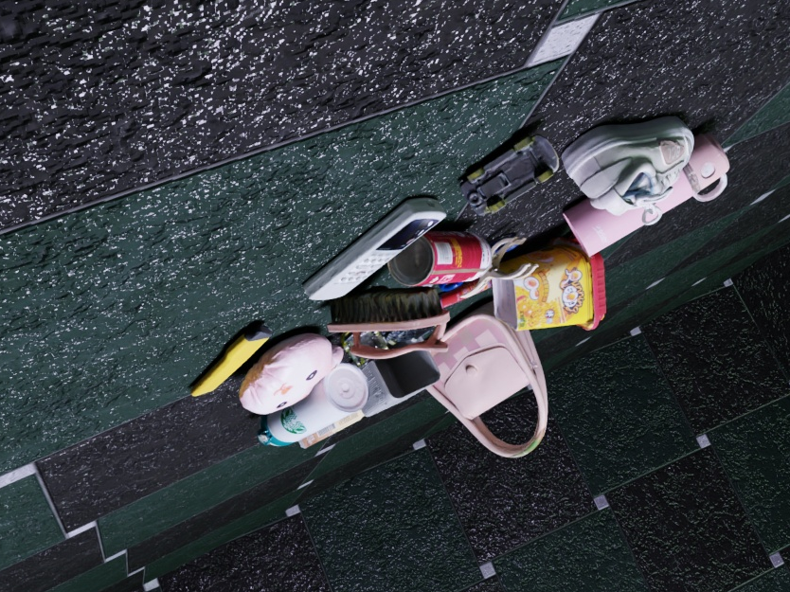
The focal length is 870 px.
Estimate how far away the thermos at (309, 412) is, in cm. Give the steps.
Edge pixels: (262, 443), (364, 373)
True size across the view: about 16.8 cm
Size in the image = sqrt((364 - 262)^2 + (443 - 373)^2) = 124 px
Depth = focal length * true size / size in the image = 870 * 16.8 / 124 = 117.9 cm
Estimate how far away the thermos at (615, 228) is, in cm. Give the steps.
Edge pixels: (576, 239), (727, 156)
True size across the view: about 21.3 cm
Size in the image = sqrt((727 - 576)^2 + (239 - 156)^2) = 172 px
Depth = focal length * true size / size in the image = 870 * 21.3 / 172 = 107.7 cm
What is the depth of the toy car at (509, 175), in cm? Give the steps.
Edge pixels: (467, 202), (554, 148)
True size across the view: about 9.0 cm
Size in the image = sqrt((554 - 467)^2 + (202 - 148)^2) = 102 px
Depth = focal length * true size / size in the image = 870 * 9.0 / 102 = 76.8 cm
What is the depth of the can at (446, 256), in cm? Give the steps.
Edge pixels: (387, 263), (491, 253)
True size across the view: about 10.6 cm
Size in the image = sqrt((491 - 387)^2 + (263 - 253)^2) = 104 px
Depth = focal length * true size / size in the image = 870 * 10.6 / 104 = 88.7 cm
